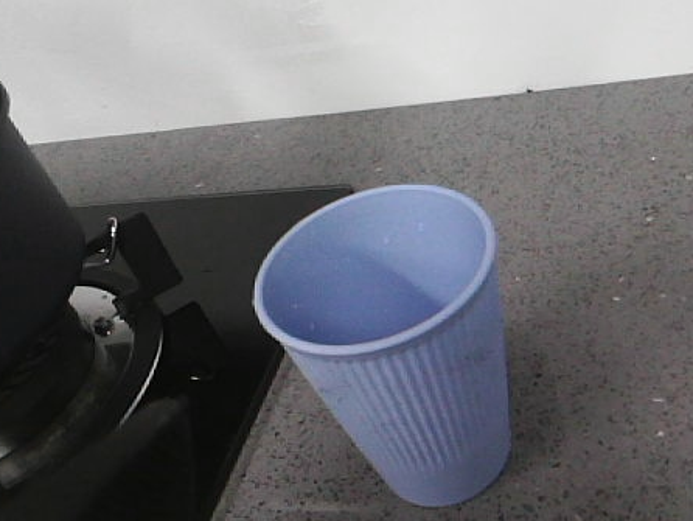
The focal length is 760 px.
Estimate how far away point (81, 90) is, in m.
0.589
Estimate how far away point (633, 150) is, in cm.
44.7
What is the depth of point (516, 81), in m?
0.521
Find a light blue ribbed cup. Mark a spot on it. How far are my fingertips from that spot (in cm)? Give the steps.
Where the fingertips would meet: at (459, 450), depth: about 11.7 cm
Light blue ribbed cup: at (378, 294), depth: about 29.9 cm
Forward = object depth - fingertip depth = 29.9 - 11.7 = 18.2 cm
Right of the fingertips: about -3.1 cm
Down from the fingertips: about -1.2 cm
Total distance = sqrt(forward^2 + right^2 + down^2) = sqrt(18.2^2 + (-3.1)^2 + (-1.2)^2) = 18.5 cm
